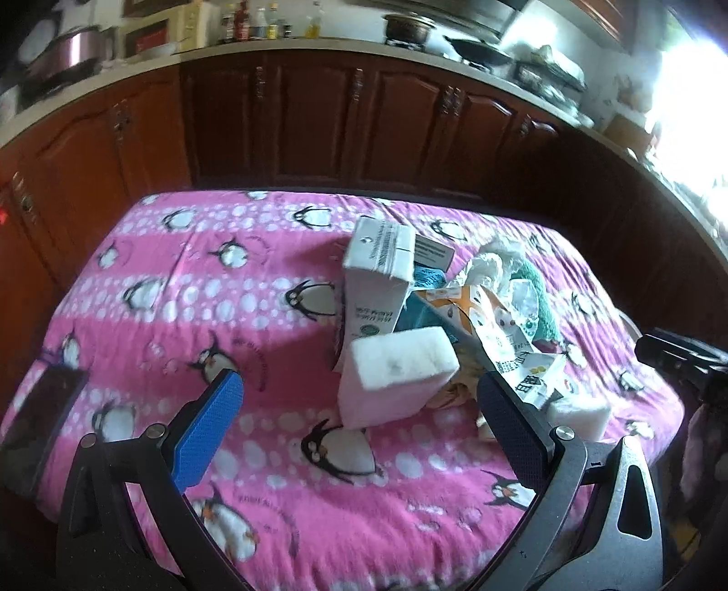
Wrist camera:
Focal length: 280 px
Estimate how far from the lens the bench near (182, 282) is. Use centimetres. 25
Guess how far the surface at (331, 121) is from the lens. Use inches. 40
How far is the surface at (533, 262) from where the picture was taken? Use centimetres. 37
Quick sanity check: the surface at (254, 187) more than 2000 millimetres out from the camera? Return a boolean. False
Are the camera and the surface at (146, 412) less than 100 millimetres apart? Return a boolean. False
